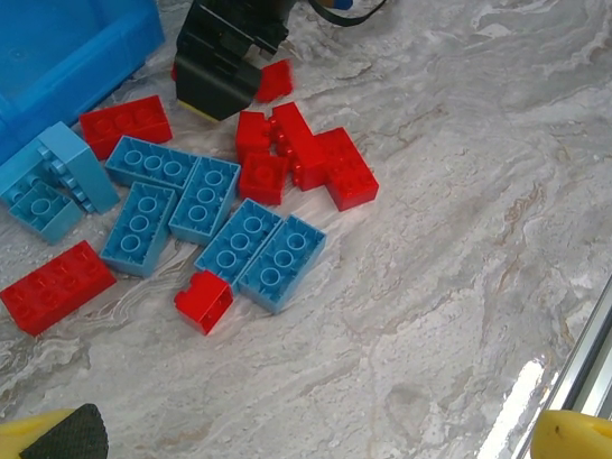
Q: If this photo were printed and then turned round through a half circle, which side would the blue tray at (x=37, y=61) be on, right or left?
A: right
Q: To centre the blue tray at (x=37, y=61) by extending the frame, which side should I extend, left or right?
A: left
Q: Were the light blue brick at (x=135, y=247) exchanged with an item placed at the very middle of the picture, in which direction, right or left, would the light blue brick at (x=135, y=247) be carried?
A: right
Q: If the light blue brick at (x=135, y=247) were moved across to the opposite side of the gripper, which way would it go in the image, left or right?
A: right
